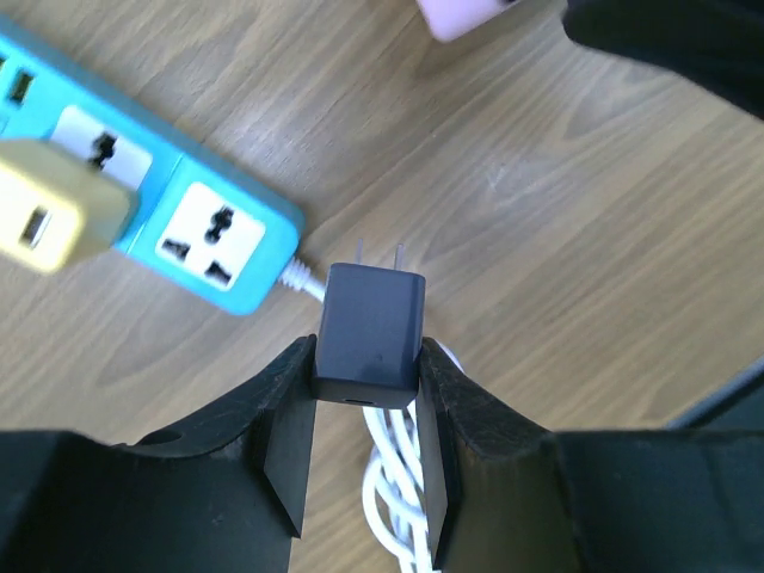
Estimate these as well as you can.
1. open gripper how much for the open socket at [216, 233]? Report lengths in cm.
It's about 3.4 cm across.
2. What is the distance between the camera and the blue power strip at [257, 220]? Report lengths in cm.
Approximately 18.7 cm.
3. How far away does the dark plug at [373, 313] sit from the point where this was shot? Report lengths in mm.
136 mm or so.
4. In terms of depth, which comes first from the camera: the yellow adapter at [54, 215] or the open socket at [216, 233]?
I'd say the yellow adapter.
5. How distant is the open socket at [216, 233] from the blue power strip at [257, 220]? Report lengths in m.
roughly 0.017 m
